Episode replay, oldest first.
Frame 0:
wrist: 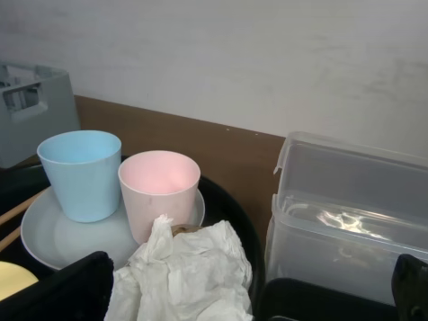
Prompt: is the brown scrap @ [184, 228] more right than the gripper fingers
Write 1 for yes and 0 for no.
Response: 0

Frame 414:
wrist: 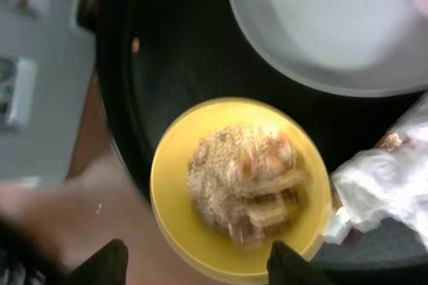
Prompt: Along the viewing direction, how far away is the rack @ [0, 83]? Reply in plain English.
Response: It's 217 mm away.

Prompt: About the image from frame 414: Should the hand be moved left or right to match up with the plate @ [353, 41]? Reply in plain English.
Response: Right, as far as I can tell.

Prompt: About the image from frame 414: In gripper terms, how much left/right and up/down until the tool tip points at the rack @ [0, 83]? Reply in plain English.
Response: Move 154 mm left and 29 mm up to align with the rack @ [0, 83].

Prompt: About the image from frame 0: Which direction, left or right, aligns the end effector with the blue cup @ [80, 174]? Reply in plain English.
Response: For the blue cup @ [80, 174], it's left.

